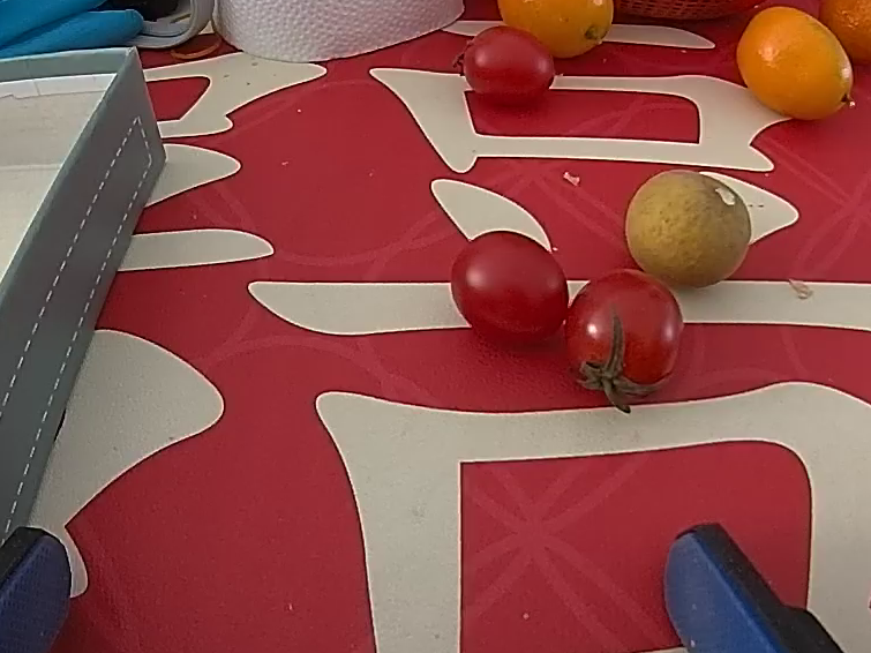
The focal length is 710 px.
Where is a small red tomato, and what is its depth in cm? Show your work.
Pixel: (508, 283)
Edges: (487, 334), (533, 242)
Apparent size = √((533 − 487)² + (334 − 242)²) = 103 px
Actual size ≈ 2.0 cm
Distance from the camera = focal length × actual size / apparent size = 710 × 2.0 / 103 = 13.8 cm
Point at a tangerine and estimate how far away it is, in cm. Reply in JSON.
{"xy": [789, 59], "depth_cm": 16.6}
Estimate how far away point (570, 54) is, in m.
0.195
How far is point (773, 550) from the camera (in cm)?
11.0
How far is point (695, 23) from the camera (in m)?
0.219
